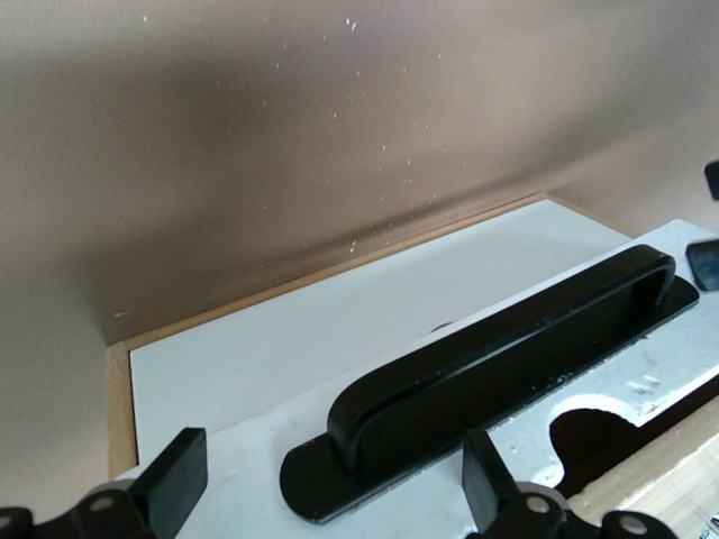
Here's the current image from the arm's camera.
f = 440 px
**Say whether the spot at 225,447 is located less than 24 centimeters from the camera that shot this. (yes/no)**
yes

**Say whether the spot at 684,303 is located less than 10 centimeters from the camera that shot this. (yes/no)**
no

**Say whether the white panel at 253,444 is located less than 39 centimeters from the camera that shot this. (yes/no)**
yes

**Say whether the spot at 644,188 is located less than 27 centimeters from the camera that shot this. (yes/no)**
no

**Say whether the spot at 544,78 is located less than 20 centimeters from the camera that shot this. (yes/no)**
no

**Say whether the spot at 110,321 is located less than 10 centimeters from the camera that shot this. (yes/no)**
no

